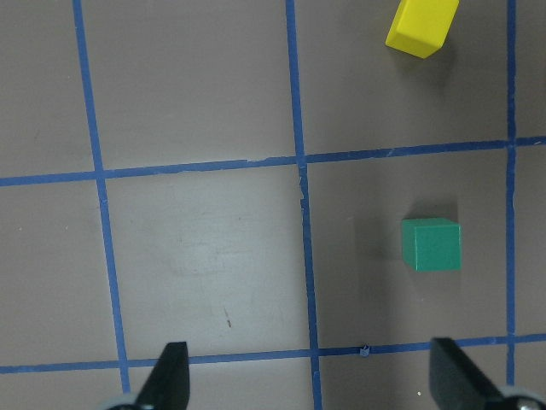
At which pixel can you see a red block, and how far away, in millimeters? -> I can't tell, because I don't see any red block.
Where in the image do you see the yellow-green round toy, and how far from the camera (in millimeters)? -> I can't tell, because I don't see any yellow-green round toy.
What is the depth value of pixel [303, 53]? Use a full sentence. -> Along the camera's viewing axis, pixel [303, 53] is 445 mm out.
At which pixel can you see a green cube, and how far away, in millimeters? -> [431, 243], 417 mm
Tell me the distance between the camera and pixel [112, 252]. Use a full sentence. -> Looking through the camera, pixel [112, 252] is about 478 mm away.
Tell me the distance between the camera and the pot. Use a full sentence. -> I can't see the pot here.
